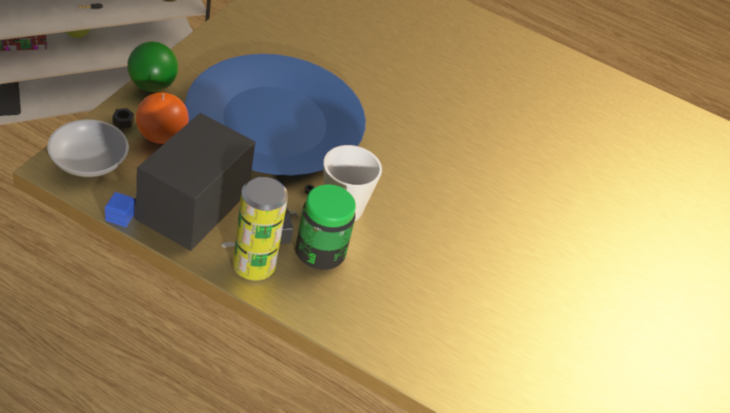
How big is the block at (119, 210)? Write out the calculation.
Physical size: about 3.5 cm
Edges: (116, 223), (124, 196)
Size in pixels = sqrt((124 - 116)^2 + (223 - 196)^2) = 28 px
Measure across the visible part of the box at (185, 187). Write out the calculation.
Physical size: about 15.7 cm
Edges: (160, 233), (222, 124)
Size in pixels = sqrt((222 - 160)^2 + (233 - 124)^2) = 125 px
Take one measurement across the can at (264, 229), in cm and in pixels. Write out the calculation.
Physical size: about 5.0 cm
Edges: (238, 226), (280, 231)
Size in pixels = sqrt((280 - 238)^2 + (231 - 226)^2) = 42 px
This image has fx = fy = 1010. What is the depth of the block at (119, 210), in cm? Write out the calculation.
Distance from the camera = focal length * physical size / size in pixels = 1010 * 3.5 / 28 = 126.2 cm
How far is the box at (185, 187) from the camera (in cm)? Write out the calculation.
Distance from the camera = focal length * physical size / size in pixels = 1010 * 15.7 / 125 = 126.9 cm
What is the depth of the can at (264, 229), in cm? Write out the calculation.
Distance from the camera = focal length * physical size / size in pixels = 1010 * 5.0 / 42 = 120.2 cm
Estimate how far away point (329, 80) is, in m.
1.500
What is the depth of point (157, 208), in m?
1.234
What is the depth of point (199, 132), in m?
1.264
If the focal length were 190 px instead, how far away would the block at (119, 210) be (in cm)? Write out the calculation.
Distance from the camera = focal length * physical size / size in pixels = 190 * 3.5 / 28 = 23.8 cm
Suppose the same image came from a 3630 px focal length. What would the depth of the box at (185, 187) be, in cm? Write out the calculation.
Distance from the camera = focal length * physical size / size in pixels = 3630 * 15.7 / 125 = 455.9 cm
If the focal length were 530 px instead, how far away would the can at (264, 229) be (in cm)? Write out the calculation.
Distance from the camera = focal length * physical size / size in pixels = 530 * 5.0 / 42 = 63.1 cm
